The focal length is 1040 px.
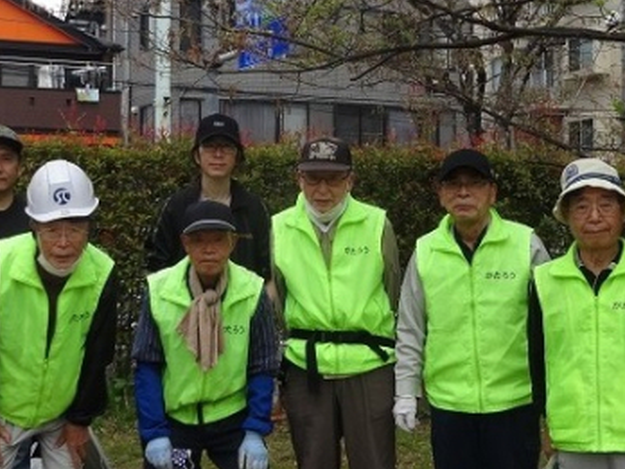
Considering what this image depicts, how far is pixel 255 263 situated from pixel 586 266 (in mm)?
1660

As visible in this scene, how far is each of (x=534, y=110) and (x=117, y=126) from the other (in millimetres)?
23065

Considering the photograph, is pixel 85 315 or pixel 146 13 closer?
pixel 85 315

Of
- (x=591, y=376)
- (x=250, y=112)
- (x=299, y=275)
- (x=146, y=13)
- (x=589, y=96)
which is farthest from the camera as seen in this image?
(x=250, y=112)

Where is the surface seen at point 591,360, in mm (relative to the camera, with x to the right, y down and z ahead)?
(977, 441, 3648)

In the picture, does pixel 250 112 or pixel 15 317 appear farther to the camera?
pixel 250 112

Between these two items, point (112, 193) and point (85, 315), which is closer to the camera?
point (85, 315)

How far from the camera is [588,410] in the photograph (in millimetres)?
3619

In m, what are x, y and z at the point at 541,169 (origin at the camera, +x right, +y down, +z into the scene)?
(2.01, -0.56, 9.22)

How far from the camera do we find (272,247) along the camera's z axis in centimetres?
454

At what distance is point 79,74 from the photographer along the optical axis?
30.8 meters

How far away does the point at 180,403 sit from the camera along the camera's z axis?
13.6 feet

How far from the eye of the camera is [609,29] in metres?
5.60

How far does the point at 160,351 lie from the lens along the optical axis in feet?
13.6

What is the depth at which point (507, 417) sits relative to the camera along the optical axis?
397cm

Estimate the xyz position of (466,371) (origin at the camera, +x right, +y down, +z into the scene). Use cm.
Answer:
(59, 52, 399)

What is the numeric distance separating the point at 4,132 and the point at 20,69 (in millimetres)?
28614

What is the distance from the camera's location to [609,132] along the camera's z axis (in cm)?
630

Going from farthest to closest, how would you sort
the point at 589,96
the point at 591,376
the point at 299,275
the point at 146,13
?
the point at 589,96, the point at 146,13, the point at 299,275, the point at 591,376

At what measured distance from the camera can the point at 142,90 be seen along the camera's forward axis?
102ft

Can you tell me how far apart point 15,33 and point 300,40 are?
30.1 metres

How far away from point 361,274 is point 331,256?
5.8 inches

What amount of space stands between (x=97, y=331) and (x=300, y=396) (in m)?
0.89
